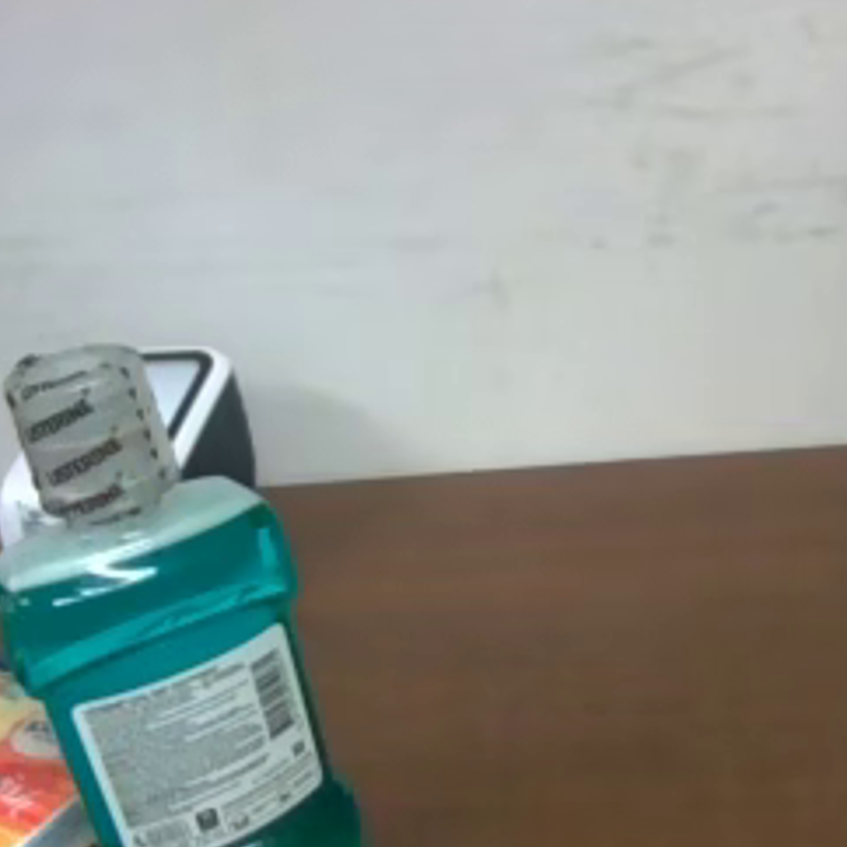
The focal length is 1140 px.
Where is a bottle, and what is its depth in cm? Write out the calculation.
Position in the image: (138, 596)
Edges: (28, 690), (292, 595)
Apparent size = sqrt((292 - 28)**2 + (690 - 595)**2) = 281 px
Actual size ~ 6.8 cm
Depth = focal length * actual size / apparent size = 1140 * 6.8 / 281 = 27.6 cm
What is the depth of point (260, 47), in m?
0.537
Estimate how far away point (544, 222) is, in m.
0.571
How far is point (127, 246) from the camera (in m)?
0.588
